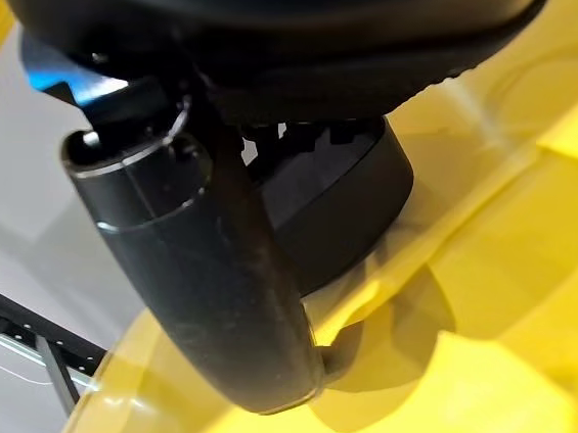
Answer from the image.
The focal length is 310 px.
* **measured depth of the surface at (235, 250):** 72 millimetres
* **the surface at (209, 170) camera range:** 65 millimetres
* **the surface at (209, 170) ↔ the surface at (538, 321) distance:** 92 millimetres
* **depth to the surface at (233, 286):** 73 millimetres
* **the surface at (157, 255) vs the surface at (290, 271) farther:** the surface at (290, 271)
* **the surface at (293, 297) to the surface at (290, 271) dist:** 7 millimetres
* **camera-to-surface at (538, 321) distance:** 83 millimetres
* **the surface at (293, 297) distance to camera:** 84 millimetres
